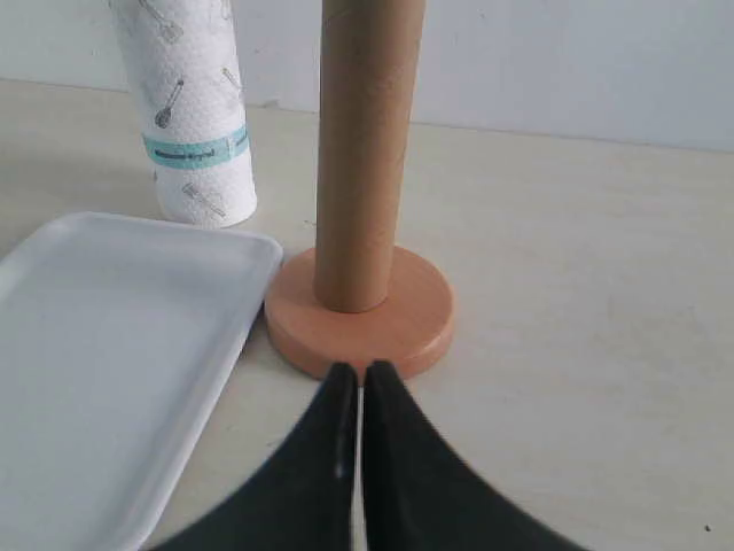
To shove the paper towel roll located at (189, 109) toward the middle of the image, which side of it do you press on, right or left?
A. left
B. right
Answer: A
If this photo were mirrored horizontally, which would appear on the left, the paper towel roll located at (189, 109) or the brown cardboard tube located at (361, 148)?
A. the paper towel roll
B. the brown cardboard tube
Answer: B
